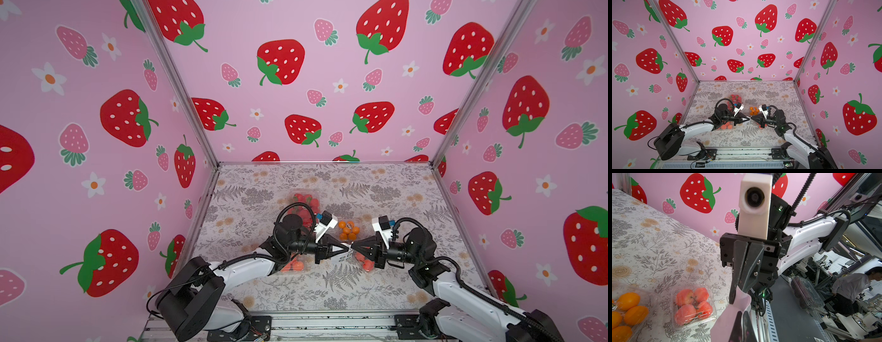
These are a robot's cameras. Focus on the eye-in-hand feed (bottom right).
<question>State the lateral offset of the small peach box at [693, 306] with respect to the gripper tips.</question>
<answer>About 12.3 cm left.</answer>
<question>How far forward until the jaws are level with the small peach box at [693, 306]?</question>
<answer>9.6 cm or so.</answer>
